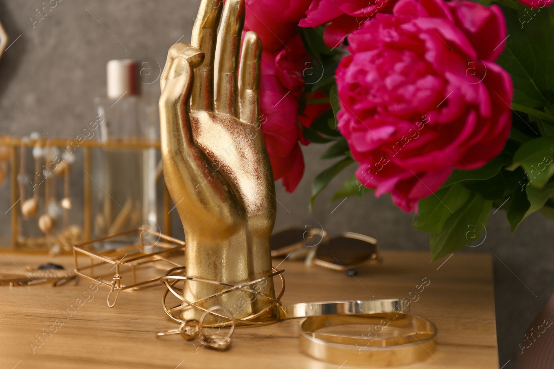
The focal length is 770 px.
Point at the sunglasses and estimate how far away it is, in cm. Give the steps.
Pixel: (327, 248)
Edges: (270, 241), (379, 255)
Size in pixels = √((379 − 270)² + (255 − 241)²) = 110 px
True size ≈ 7.4 cm
Depth = focal length × true size ÷ size in pixels = 770 × 7.4 ÷ 110 = 51.8 cm
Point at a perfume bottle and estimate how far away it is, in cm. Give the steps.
Pixel: (128, 162)
Edges: (125, 60), (125, 242)
Size in pixels = 242 − 60 = 182 px
True size ≈ 13.3 cm
Depth = focal length × true size ÷ size in pixels = 770 × 13.3 ÷ 182 = 56.3 cm
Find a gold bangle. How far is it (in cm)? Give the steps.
Pixel: (345, 307)
Edges: (279, 311), (409, 304)
Size in pixels = √((409 − 279)² + (311 − 304)²) = 130 px
True size ≈ 6.7 cm
Depth = focal length × true size ÷ size in pixels = 770 × 6.7 ÷ 130 = 39.7 cm
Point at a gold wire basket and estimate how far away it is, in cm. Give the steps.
Pixel: (127, 259)
Edges: (75, 267), (183, 251)
Size in pixels = √((183 − 75)² + (267 − 251)²) = 109 px
True size ≈ 7.2 cm
Depth = focal length × true size ÷ size in pixels = 770 × 7.2 ÷ 109 = 50.9 cm
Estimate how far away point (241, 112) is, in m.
0.409
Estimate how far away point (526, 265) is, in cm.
57.1
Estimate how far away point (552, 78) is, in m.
0.372
